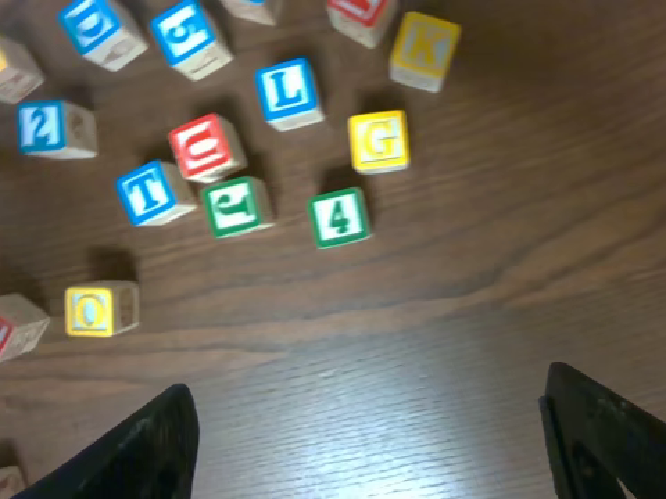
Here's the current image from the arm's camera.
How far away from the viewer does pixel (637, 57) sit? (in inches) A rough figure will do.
approx. 10 in

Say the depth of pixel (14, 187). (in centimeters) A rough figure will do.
approx. 32 cm

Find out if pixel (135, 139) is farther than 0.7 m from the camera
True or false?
false

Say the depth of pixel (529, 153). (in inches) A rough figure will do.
approx. 11 in

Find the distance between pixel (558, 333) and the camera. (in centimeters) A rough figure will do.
approx. 27 cm

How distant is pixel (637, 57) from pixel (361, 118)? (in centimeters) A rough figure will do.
approx. 17 cm

